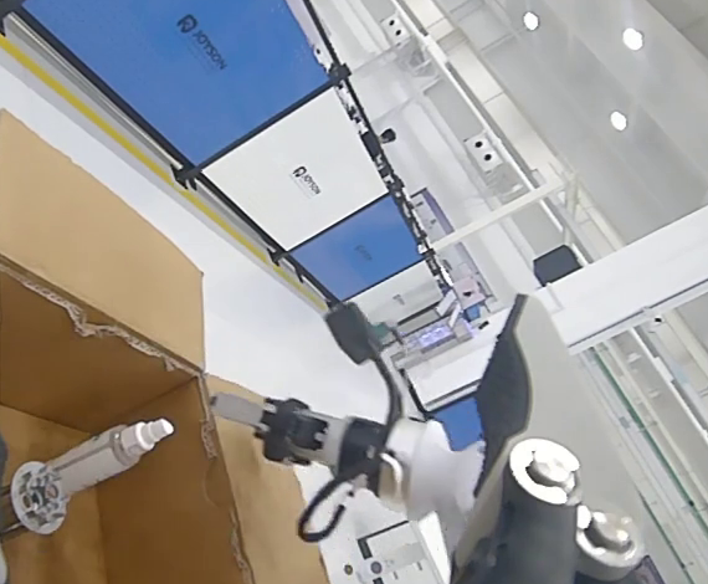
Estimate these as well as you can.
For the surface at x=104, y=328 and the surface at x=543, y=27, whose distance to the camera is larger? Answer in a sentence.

Checking the surface at x=104, y=328 against the surface at x=543, y=27, the farther from the camera turns out to be the surface at x=543, y=27.

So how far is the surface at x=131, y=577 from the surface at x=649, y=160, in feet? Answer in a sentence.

The actual distance between the surface at x=131, y=577 and the surface at x=649, y=160 is close to 23.1 ft.

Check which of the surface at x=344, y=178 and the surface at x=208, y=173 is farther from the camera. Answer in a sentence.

Between the surface at x=208, y=173 and the surface at x=344, y=178, the one that lies farther from the camera is the surface at x=344, y=178.

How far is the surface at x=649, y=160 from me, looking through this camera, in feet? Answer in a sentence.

From where the picture was taken, the surface at x=649, y=160 is about 21.8 ft away.

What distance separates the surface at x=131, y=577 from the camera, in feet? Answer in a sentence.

In camera coordinates, the surface at x=131, y=577 has a depth of 1.8 ft.

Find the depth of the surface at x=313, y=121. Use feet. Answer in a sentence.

In camera coordinates, the surface at x=313, y=121 has a depth of 11.2 ft.

